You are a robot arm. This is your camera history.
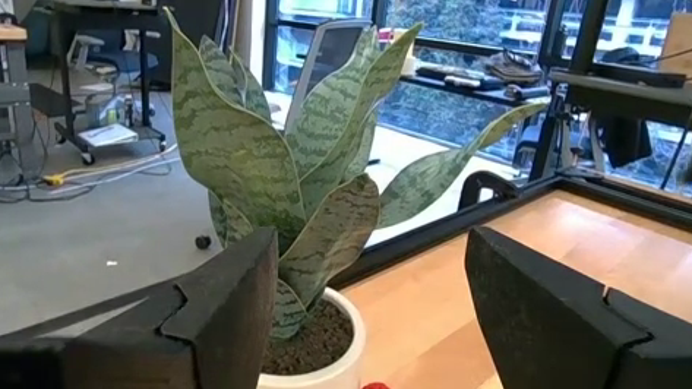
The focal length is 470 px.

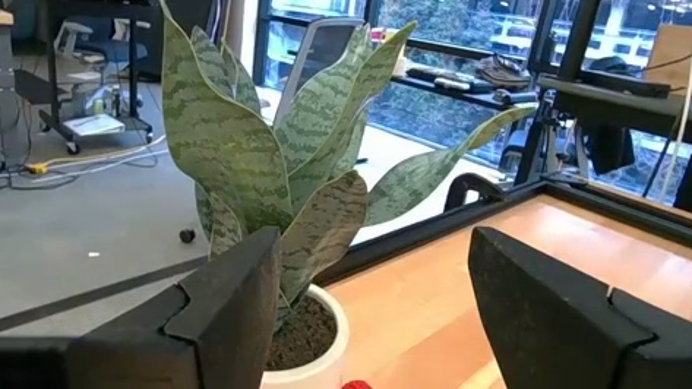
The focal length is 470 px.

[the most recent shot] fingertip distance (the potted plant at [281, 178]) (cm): 9.7
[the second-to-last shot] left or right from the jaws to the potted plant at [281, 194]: left
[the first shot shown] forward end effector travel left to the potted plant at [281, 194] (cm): 9.3
